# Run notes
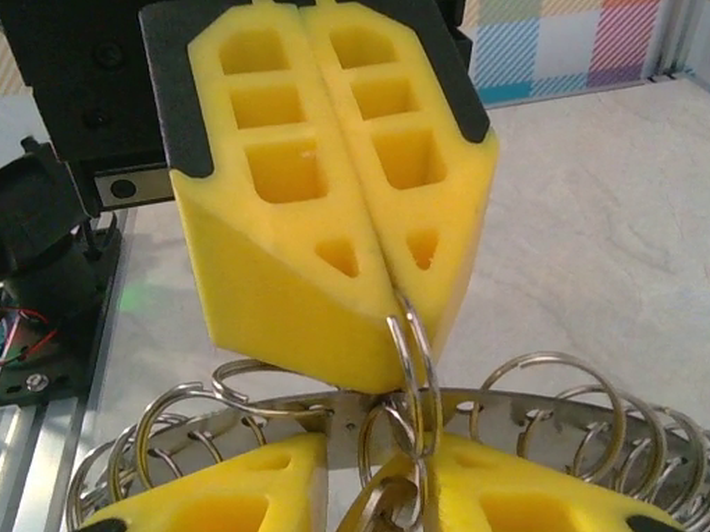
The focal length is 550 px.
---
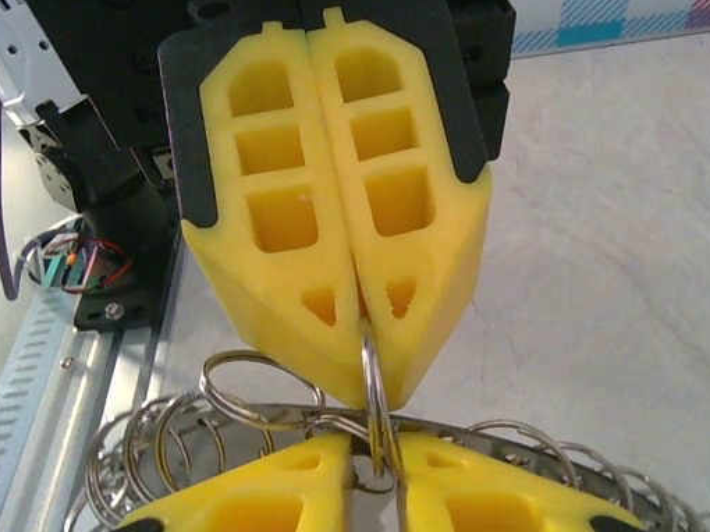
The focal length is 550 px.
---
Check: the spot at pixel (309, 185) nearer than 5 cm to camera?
No.
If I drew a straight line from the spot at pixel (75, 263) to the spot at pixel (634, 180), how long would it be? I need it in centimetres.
48.7 cm.
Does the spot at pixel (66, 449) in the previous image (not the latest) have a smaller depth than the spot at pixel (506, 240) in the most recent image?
Yes.
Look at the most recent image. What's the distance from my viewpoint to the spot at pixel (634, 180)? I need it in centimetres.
47.3 cm.
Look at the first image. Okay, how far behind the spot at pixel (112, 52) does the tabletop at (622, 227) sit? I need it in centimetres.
39.0 cm.
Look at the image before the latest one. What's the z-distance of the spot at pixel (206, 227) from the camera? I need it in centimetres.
7.3 cm.
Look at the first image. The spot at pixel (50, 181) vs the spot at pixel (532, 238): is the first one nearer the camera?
Yes.
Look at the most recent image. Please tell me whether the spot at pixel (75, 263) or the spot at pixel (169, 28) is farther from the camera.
The spot at pixel (75, 263).
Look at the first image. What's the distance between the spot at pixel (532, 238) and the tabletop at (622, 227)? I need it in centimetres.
8.6 cm.
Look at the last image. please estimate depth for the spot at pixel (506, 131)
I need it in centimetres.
54.3 cm.
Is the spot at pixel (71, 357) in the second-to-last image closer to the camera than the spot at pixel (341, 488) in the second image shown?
No.
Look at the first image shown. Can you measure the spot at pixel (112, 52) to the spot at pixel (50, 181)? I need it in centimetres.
33.4 cm.
